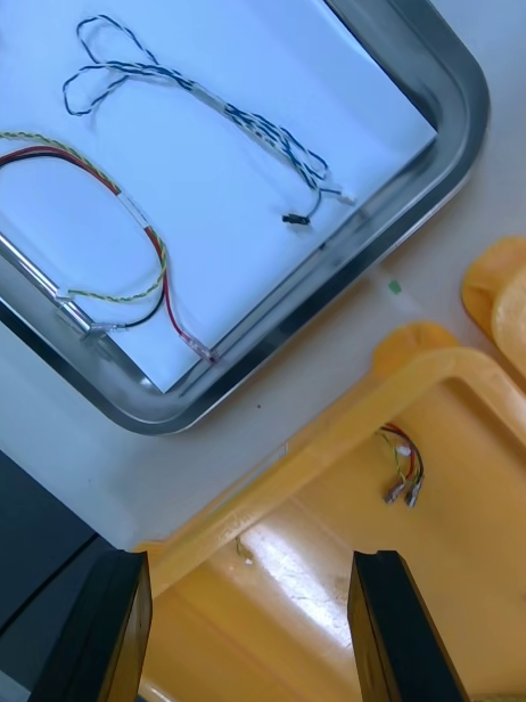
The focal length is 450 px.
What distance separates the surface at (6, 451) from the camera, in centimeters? Roughly 32.5 cm.
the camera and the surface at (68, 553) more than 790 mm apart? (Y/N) N
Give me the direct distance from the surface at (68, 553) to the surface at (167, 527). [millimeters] Close to 300 mm.
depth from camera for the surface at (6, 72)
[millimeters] It's roughly 233 mm from the lens.
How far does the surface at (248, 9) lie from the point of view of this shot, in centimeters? Its depth is about 21.4 cm.
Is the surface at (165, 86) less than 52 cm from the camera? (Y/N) Y
